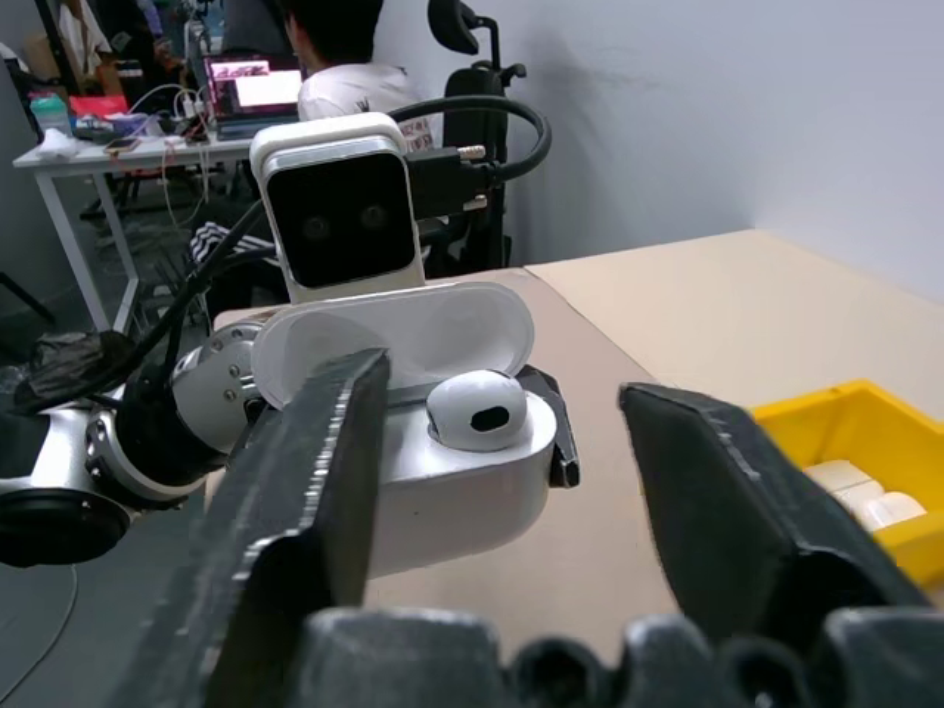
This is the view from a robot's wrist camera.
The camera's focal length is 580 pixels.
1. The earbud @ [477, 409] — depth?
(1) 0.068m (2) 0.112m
2
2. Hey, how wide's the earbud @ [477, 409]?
0.019m.
